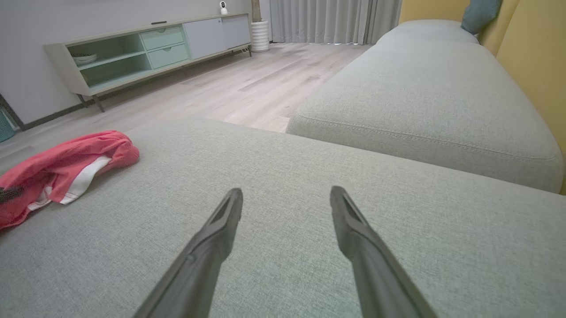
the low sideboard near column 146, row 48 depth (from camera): 180.9 centimetres
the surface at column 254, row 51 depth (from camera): 314.8 centimetres
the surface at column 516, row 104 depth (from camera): 47.2 centimetres
